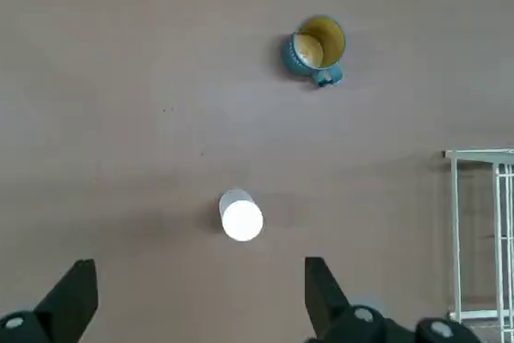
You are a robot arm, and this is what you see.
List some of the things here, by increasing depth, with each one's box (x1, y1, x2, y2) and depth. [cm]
white cylinder: [219, 188, 264, 241]; 49.1 cm
blue mug: [282, 16, 345, 87]; 61.1 cm

